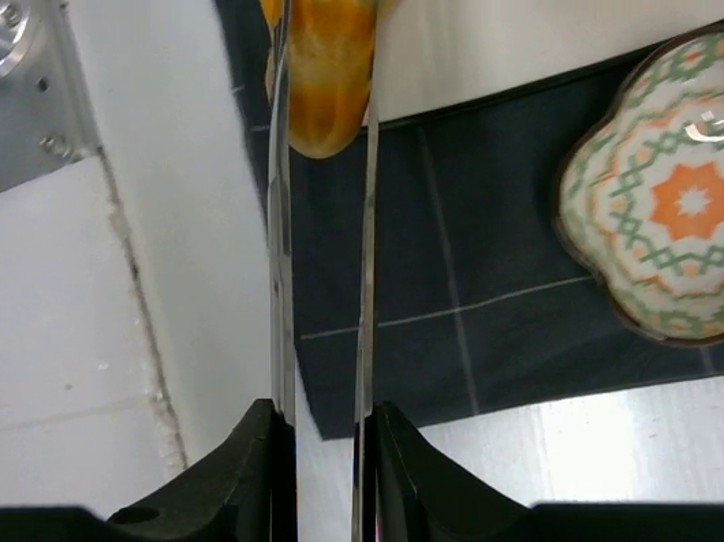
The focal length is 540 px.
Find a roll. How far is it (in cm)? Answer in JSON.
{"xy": [327, 56], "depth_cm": 15.4}
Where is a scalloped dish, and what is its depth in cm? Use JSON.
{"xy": [682, 205], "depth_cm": 19.7}
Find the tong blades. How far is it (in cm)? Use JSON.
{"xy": [366, 205], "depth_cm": 22.9}
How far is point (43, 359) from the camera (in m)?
0.293
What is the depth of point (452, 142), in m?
0.217
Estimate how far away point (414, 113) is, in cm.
21.0
